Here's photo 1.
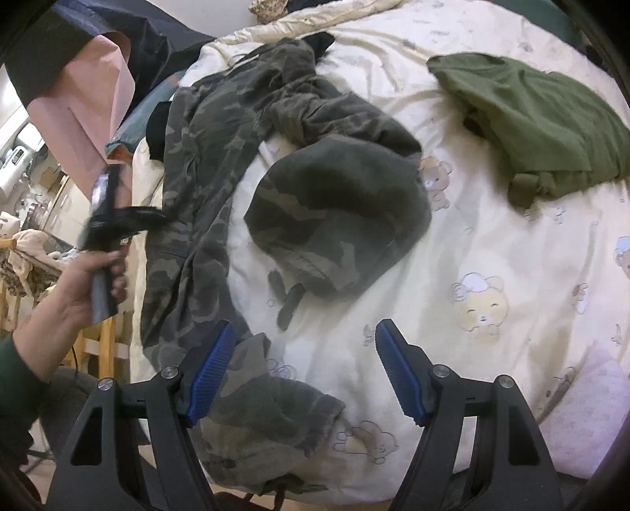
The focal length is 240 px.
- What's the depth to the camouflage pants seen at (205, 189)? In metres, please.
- Approximately 0.365 meters.
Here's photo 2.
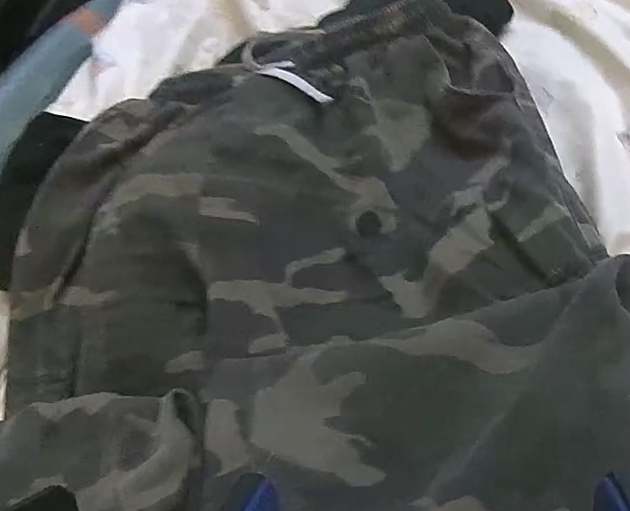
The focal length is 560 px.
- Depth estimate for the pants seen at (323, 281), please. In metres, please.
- Approximately 0.387 meters.
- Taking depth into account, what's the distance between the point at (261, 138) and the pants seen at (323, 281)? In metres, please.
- Approximately 0.133 meters.
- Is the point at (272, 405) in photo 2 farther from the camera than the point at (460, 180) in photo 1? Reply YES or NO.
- YES.
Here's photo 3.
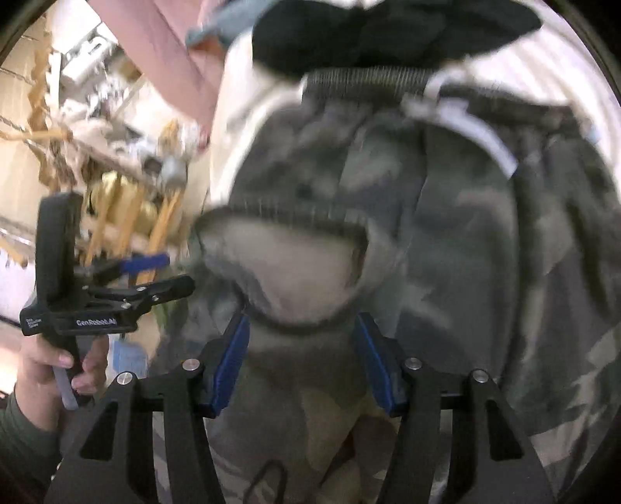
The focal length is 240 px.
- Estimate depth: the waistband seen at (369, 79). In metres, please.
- Approximately 0.180 meters.
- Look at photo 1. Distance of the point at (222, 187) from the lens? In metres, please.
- Approximately 0.360 meters.
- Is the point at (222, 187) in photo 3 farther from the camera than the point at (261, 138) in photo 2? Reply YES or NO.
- NO.
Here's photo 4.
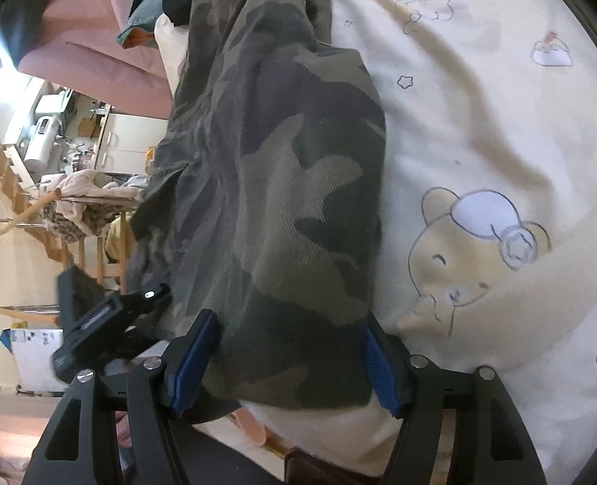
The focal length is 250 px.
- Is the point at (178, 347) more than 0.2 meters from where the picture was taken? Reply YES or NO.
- NO.
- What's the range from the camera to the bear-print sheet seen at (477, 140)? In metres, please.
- Approximately 0.080 meters.
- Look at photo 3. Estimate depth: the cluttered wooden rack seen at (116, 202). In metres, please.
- Approximately 1.300 meters.
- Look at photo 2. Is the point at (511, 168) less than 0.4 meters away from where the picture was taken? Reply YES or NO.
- YES.
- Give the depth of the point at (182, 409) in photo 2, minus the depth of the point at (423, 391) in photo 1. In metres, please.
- 0.262 meters.
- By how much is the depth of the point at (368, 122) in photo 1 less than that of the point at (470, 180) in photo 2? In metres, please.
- 0.143 meters.
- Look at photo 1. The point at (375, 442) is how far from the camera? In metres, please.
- Approximately 0.143 meters.
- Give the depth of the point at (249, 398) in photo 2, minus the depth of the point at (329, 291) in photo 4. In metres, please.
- 0.208 meters.
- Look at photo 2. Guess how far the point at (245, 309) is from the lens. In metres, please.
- Approximately 0.354 meters.
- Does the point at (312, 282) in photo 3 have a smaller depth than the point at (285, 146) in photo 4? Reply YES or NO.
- NO.
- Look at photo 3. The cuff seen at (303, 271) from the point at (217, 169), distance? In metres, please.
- Approximately 0.314 meters.
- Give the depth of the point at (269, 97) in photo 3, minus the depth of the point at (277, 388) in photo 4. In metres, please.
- 0.211 meters.
